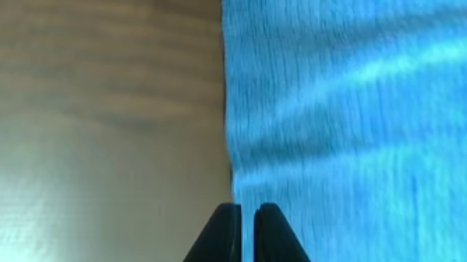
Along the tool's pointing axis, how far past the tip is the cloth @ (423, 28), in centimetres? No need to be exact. I'd say 21 cm.
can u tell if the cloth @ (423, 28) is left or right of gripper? Should be right.
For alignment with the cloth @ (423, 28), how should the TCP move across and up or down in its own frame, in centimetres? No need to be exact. The gripper should go 12 cm right and 4 cm down.
